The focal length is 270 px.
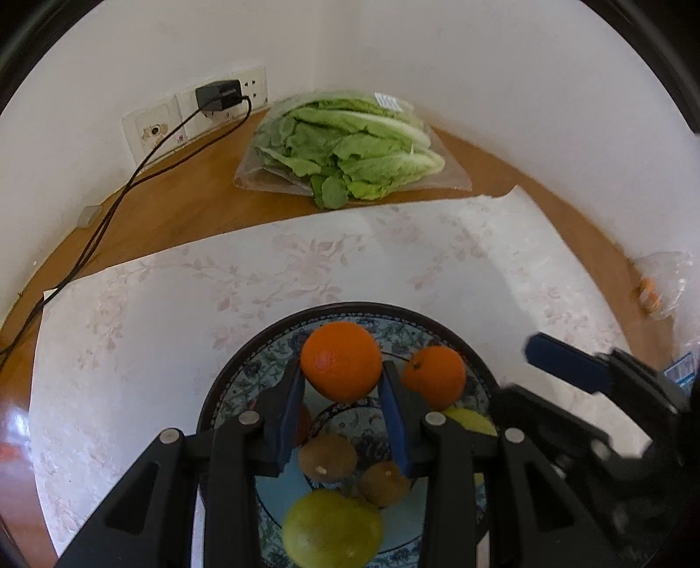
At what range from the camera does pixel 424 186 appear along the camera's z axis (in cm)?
24.6

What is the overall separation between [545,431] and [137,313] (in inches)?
9.80

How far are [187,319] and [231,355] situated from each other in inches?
1.78

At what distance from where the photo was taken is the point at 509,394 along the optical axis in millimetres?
77

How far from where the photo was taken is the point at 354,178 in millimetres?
239

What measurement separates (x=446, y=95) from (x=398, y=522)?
0.570 metres

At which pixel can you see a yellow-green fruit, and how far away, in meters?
[331, 528], 0.075 meters

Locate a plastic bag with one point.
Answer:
[666,280]

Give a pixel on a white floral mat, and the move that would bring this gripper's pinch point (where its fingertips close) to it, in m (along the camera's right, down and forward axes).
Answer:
[351,254], offset (0.009, -0.070, 0.081)

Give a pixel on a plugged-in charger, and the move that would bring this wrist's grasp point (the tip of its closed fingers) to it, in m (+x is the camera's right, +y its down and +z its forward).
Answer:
(219, 96), offset (-0.157, -0.297, 0.120)

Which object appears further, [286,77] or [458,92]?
[286,77]

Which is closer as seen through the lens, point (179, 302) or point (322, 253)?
point (179, 302)

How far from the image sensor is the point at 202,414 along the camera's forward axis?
0.377 ft

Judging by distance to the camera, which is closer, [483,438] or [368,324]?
[483,438]

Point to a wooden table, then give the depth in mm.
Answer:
[175, 210], 232 mm

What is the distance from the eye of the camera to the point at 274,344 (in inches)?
5.79

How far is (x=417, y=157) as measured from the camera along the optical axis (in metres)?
0.246

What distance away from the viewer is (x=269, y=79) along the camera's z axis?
1.181 feet

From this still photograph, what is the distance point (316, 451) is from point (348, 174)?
22.6 cm

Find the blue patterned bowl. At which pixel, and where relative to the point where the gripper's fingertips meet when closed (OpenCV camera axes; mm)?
[228,385], offset (-59, 11, -2)

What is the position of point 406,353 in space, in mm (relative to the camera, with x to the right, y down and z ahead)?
(41, 33, 159)

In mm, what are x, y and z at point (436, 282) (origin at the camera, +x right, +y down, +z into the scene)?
(75, -12, 200)

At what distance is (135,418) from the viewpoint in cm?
12.3
